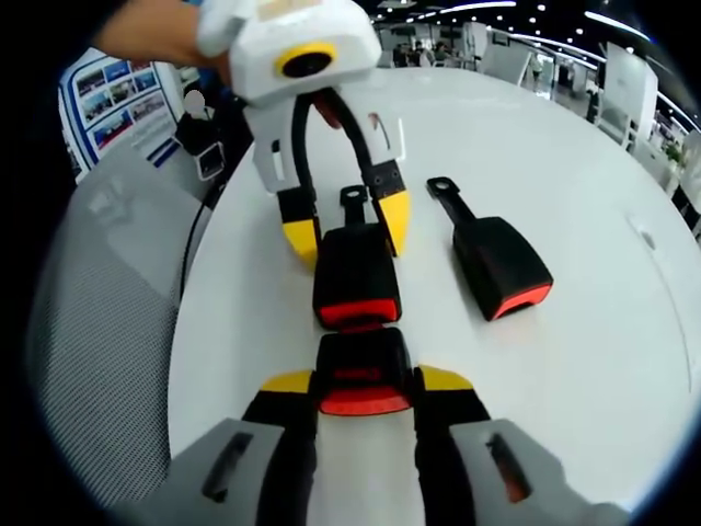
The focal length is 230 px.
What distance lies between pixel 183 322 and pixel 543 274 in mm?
294

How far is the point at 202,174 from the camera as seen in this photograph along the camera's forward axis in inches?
55.67

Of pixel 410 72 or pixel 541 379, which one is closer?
pixel 541 379

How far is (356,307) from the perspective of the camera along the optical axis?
0.124 meters

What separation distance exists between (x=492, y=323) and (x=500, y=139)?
1.050ft

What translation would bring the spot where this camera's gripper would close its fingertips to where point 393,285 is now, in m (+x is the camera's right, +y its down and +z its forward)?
(0.016, -0.052, 0.007)

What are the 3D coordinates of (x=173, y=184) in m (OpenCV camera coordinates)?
(-0.256, -0.116, 0.225)

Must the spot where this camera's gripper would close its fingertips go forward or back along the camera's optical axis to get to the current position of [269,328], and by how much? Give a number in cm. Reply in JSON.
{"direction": "forward", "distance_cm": 3.1}

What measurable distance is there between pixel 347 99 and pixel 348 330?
141mm

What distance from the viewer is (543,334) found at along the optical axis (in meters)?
0.117

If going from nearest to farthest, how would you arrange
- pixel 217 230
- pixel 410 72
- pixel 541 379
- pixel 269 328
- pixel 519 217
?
pixel 541 379
pixel 269 328
pixel 519 217
pixel 217 230
pixel 410 72

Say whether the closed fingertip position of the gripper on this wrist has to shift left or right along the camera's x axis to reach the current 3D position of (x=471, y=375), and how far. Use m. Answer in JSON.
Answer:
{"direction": "right", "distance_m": 0.063}

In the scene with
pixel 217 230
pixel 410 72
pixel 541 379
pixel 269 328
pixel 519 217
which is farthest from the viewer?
pixel 410 72

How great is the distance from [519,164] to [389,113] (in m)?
0.226

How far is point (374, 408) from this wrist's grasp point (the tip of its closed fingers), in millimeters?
26

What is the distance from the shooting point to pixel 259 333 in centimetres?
15.5

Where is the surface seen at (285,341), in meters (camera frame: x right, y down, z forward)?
(-0.052, 0.050, 0.149)

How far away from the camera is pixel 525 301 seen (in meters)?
0.117

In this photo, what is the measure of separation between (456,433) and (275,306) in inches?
5.86

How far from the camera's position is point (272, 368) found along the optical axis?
13.8 centimetres

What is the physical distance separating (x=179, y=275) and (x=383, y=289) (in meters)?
0.251

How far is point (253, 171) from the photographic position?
0.321m

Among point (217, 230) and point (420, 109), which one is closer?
point (217, 230)

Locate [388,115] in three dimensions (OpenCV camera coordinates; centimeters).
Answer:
(1.8, -9.9, 12.5)

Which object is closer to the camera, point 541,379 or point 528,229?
point 541,379

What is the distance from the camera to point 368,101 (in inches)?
4.65

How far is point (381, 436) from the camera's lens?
0.105 metres
